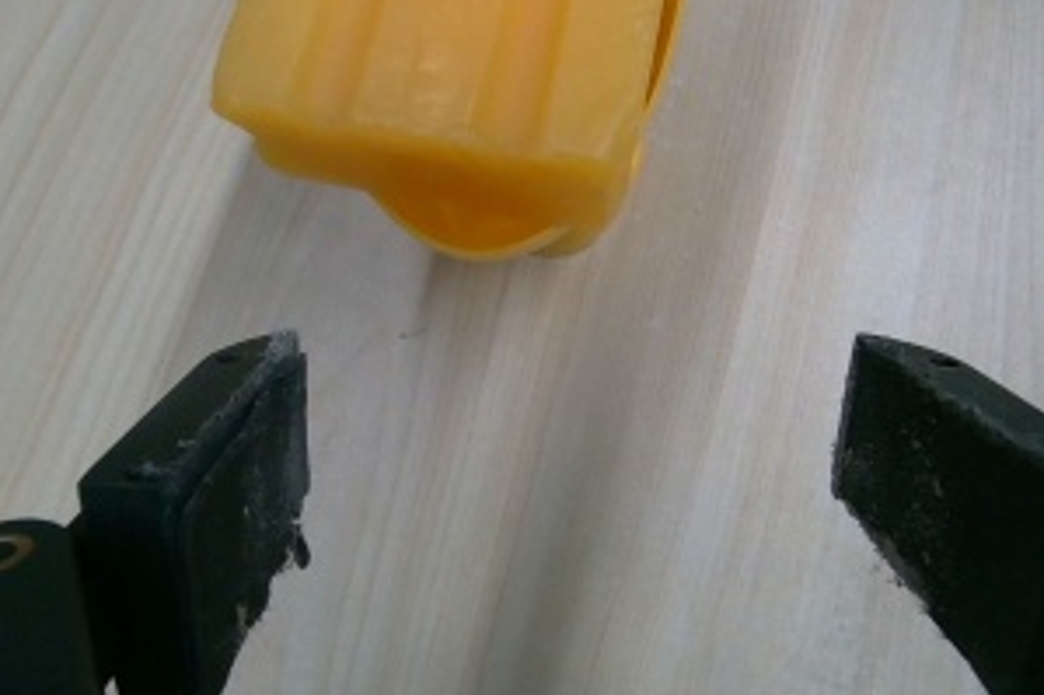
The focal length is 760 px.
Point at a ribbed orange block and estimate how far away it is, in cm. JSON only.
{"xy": [448, 43], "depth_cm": 11.9}
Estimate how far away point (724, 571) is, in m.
0.182
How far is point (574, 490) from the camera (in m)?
0.189
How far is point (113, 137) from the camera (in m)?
0.222
